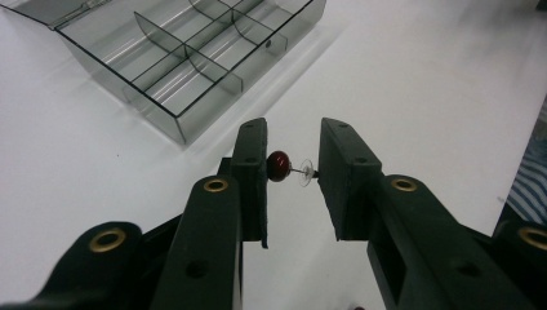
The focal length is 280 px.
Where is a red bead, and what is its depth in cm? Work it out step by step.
Pixel: (278, 162)
Opposite edges: (279, 151), (279, 181)
Span in the image = 181 - 151 = 30 px
Real span ≈ 1.1 cm
Distance from the camera = focal length × real span / span in the image = 280 × 1.1 / 30 = 10.3 cm
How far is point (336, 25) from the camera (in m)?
0.287
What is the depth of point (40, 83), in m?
0.232
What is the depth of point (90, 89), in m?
0.232
